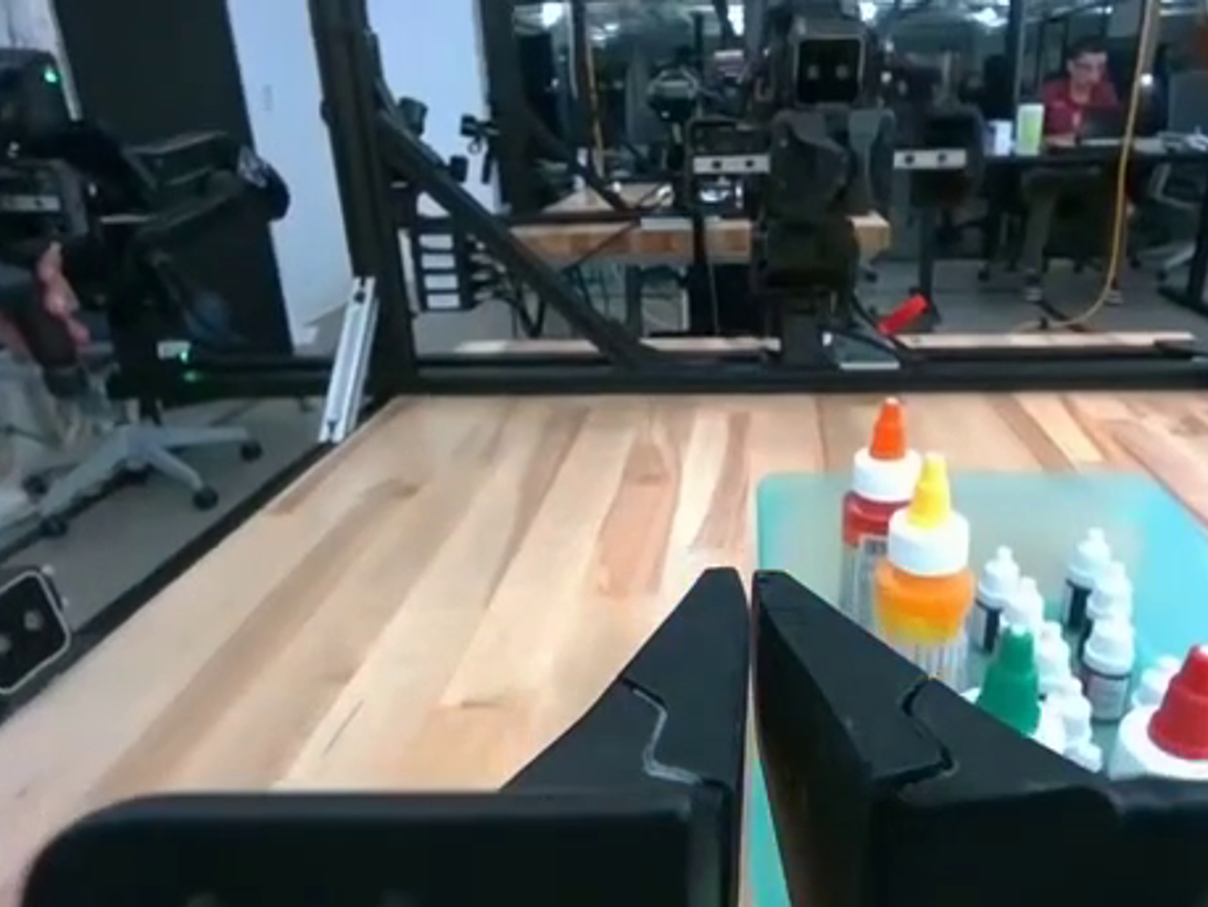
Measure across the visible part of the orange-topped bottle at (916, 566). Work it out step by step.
Real size: about 3.0 cm
Edges: (881, 563), (970, 573)
Size in pixels = sqrt((970 - 881)^2 + (573 - 563)^2) = 90 px
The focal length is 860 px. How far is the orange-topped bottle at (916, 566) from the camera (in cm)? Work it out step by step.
Depth = focal length * real size / size in pixels = 860 * 3.0 / 90 = 28.7 cm
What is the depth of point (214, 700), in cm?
38.1
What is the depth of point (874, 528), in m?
0.356
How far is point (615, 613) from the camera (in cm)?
43.6
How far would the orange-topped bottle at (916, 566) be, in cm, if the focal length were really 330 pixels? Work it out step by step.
Depth = focal length * real size / size in pixels = 330 * 3.0 / 90 = 11.0 cm
